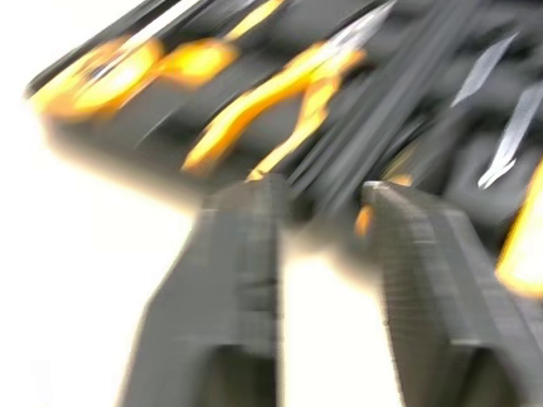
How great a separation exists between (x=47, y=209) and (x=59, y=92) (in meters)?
0.065

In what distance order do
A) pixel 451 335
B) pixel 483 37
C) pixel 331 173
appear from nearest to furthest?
pixel 451 335 → pixel 331 173 → pixel 483 37

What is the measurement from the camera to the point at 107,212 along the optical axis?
253 millimetres

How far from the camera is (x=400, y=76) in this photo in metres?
0.243

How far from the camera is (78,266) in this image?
233 mm

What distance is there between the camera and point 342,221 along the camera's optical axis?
197mm

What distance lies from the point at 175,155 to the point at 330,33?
0.114 m

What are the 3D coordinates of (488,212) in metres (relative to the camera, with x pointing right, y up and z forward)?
(0.085, -0.003, 0.191)

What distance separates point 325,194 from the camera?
0.664 feet

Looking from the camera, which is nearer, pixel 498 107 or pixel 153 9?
pixel 498 107

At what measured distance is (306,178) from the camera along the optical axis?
21.1 centimetres

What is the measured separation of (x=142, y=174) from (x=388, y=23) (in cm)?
16.1

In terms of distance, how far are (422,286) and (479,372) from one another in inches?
0.51

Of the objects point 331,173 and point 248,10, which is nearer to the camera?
point 331,173

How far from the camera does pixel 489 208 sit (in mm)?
192

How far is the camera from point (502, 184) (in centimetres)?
19.9

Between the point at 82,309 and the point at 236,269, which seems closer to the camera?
the point at 236,269

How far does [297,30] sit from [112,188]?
5.36 inches

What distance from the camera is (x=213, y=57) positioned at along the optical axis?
11.33 inches

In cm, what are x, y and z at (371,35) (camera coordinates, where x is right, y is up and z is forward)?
(5.5, 9.3, 27.5)

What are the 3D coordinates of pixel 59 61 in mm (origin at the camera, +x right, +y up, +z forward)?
(-124, 83, 297)

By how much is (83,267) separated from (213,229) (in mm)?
181

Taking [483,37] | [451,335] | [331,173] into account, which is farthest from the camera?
[483,37]
